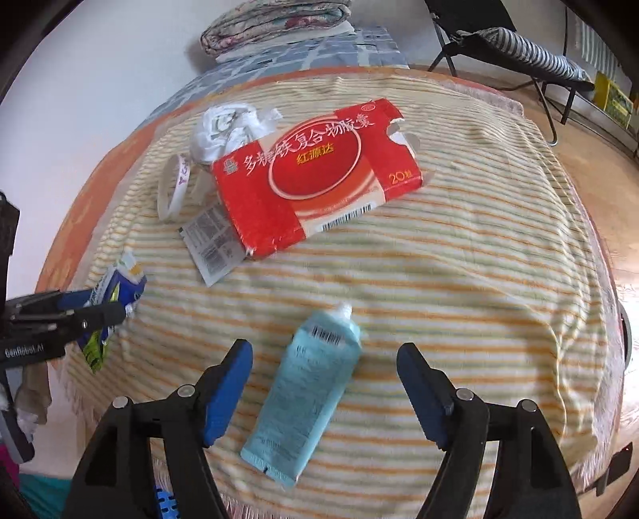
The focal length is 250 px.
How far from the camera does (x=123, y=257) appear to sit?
168 millimetres

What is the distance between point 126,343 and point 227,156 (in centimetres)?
17.7

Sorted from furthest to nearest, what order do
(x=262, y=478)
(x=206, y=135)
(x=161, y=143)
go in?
(x=161, y=143), (x=206, y=135), (x=262, y=478)

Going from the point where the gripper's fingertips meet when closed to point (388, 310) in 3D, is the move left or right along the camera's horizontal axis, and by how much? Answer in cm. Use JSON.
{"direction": "right", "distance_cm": 3.7}

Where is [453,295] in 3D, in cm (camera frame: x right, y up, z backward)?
(7.9, -1.1, -13.2)

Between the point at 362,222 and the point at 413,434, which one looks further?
the point at 362,222

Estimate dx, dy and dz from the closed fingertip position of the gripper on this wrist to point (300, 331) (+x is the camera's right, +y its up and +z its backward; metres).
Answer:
(-0.012, 0.009, 0.006)

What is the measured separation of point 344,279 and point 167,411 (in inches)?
4.64

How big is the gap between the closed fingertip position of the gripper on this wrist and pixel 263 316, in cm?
4.2

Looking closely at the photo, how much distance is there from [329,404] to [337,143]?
6.34 inches

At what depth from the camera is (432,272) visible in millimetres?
140

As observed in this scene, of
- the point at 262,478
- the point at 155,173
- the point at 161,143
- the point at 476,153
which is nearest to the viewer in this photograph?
the point at 262,478

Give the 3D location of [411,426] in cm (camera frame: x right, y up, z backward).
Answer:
(4.8, -8.0, -10.7)

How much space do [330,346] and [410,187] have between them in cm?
12.4

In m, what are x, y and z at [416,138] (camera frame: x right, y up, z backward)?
(0.085, 0.123, -0.181)

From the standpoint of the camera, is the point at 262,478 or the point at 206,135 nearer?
the point at 262,478

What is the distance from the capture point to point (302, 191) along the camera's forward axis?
5.90 inches

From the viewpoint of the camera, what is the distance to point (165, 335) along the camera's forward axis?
154 millimetres

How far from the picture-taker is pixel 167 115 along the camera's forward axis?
46.0 centimetres

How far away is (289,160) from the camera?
0.15 meters

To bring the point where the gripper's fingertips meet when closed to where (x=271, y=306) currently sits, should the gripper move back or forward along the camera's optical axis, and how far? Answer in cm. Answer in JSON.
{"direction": "forward", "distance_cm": 1.9}

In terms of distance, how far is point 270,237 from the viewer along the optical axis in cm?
14.8

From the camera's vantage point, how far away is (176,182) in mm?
173

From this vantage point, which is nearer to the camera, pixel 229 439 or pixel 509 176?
pixel 229 439

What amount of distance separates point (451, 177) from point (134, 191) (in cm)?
38.1

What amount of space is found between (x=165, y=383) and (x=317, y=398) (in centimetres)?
11.5

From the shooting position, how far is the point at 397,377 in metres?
0.12
